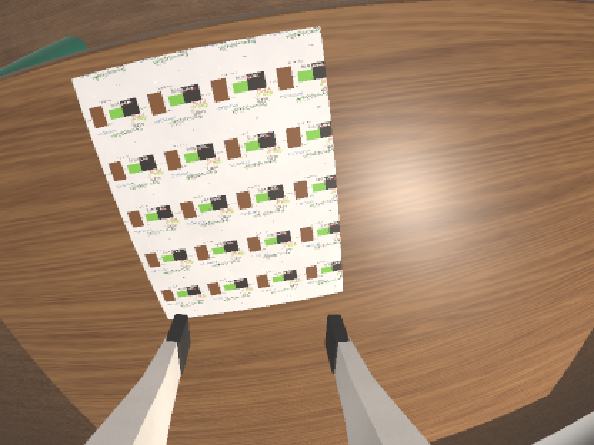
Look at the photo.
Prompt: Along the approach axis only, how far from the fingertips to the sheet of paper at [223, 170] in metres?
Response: 0.193 meters

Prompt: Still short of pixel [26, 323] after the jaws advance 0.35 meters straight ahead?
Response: No

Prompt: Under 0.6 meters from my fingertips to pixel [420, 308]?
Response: Yes

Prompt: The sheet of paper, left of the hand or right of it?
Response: Left

